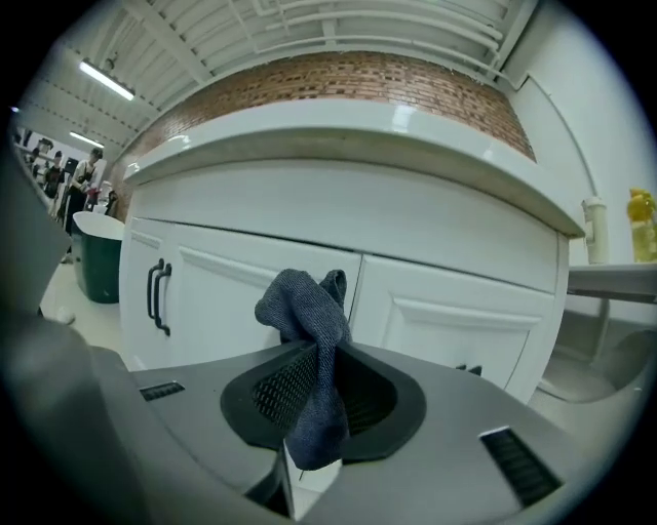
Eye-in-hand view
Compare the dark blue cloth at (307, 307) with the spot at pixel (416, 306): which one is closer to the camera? the dark blue cloth at (307, 307)
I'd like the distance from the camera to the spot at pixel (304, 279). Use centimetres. 11.0 centimetres
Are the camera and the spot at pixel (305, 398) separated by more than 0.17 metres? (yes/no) no
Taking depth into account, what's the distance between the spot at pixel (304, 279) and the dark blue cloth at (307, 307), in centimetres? 2.0 centimetres
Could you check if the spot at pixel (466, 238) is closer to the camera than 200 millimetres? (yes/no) yes
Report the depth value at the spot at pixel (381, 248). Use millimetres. 134 millimetres
